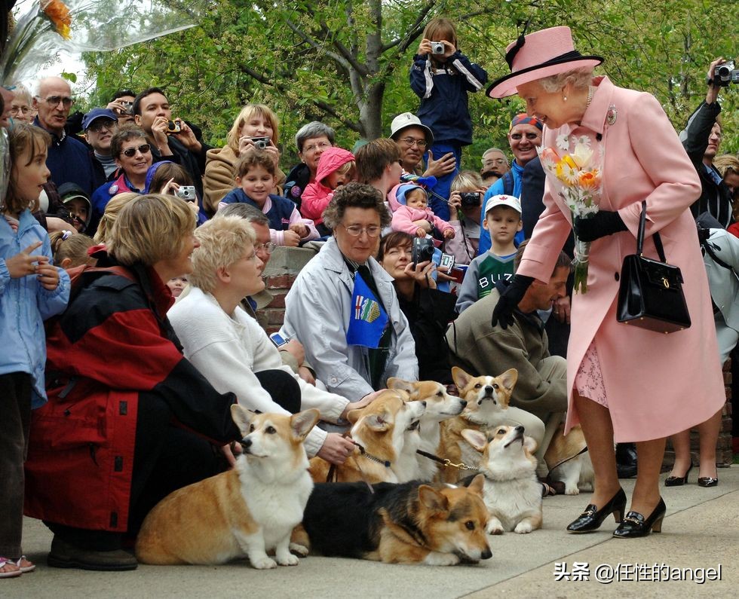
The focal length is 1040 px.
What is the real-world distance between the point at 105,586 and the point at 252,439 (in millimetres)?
786

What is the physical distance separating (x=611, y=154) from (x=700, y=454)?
10.6 ft

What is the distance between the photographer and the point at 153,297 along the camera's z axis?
173 inches

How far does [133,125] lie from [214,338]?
329cm

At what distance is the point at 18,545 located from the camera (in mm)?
3996

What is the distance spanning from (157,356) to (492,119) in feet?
51.3

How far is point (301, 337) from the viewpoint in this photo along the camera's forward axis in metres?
6.13

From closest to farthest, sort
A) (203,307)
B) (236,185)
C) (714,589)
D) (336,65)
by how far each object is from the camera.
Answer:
(714,589), (203,307), (236,185), (336,65)

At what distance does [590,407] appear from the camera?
4922 mm

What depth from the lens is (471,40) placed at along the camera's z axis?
16375 mm

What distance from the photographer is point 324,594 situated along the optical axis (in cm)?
372

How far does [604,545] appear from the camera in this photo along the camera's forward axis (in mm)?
4637

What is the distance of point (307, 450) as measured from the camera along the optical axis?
15.6 feet

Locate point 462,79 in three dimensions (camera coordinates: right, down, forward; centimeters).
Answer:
(88, -207, 980)

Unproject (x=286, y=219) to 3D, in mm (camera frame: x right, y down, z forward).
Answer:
(-618, -593, 7715)

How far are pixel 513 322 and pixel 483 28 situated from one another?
36.2ft

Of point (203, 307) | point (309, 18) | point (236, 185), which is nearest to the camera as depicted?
point (203, 307)

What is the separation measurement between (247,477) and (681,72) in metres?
18.1

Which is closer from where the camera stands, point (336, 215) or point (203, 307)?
point (203, 307)

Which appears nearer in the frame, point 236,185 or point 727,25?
point 236,185

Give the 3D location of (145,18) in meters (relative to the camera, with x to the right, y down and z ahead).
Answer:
(-0.80, -1.00, 3.71)

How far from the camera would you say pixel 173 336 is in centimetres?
450

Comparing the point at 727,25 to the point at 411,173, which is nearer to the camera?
the point at 411,173
